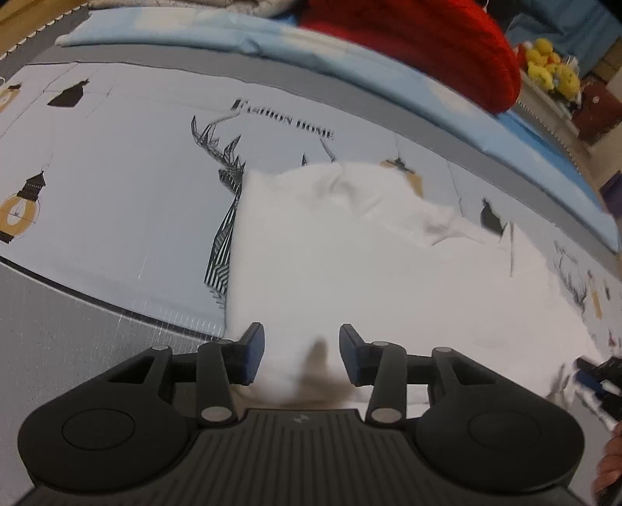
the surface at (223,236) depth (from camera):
22.6 cm
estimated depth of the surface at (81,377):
14.5 cm
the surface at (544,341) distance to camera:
28.7 cm
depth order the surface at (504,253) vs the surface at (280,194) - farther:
the surface at (504,253)
